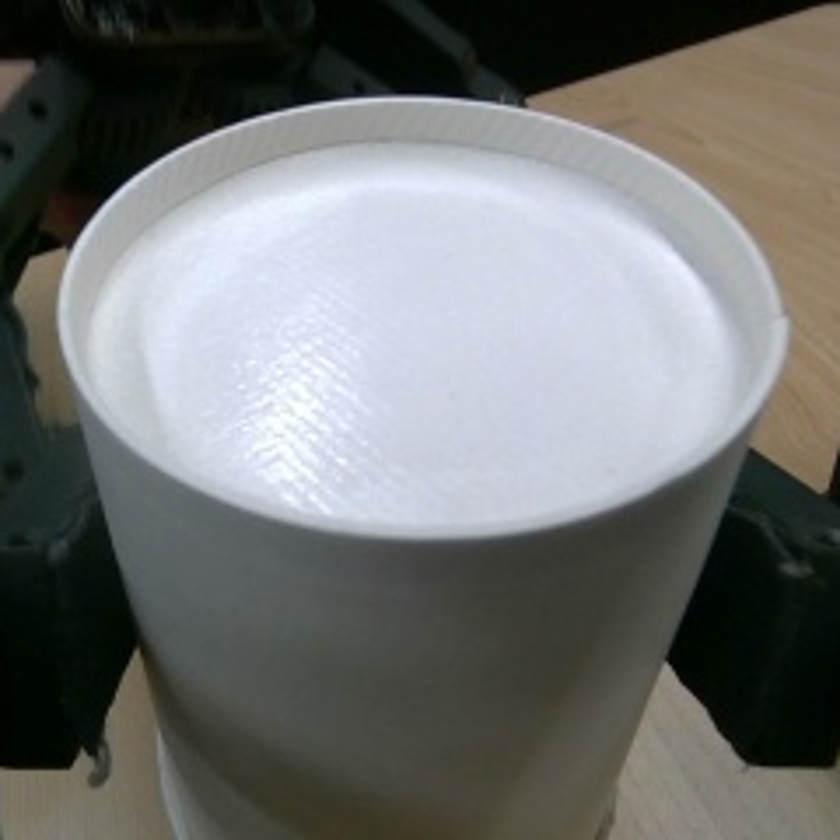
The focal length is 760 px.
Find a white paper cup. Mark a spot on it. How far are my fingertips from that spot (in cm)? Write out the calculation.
Where the fingertips would meet: at (383, 478), depth ≈ 11.2 cm
White paper cup: at (425, 327), depth ≈ 6.5 cm
Forward = object depth - fingertip depth = 6.5 - 11.2 = -4.7 cm
Right of the fingertips ≈ 0.0 cm
Down from the fingertips ≈ -1.6 cm
Distance = √(forward² + right² + down²) = √((-4.7)² + 0.0² + (-1.6)²) = 5.0 cm
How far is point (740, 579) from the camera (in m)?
0.073
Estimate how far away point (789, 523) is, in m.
0.070
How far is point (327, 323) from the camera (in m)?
0.065
